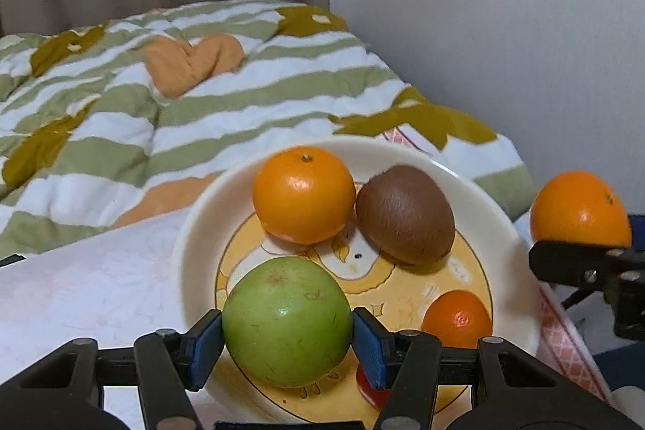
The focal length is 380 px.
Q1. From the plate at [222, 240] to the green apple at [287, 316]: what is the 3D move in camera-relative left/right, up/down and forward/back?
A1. 0.038 m right; 0.024 m down; 0.090 m back.

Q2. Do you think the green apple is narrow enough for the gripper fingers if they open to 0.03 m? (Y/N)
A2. N.

